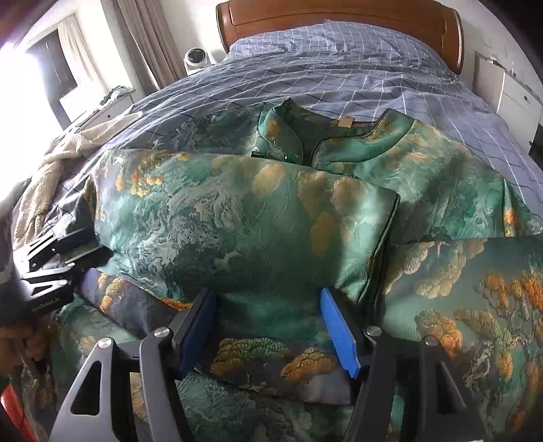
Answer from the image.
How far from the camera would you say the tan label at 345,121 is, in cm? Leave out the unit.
19.9
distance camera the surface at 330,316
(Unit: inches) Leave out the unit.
3.6
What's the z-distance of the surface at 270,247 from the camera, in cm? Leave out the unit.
11.3
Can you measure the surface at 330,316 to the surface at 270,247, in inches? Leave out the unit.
1.9
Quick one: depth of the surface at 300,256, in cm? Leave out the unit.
11.1
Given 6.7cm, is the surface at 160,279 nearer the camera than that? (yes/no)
No
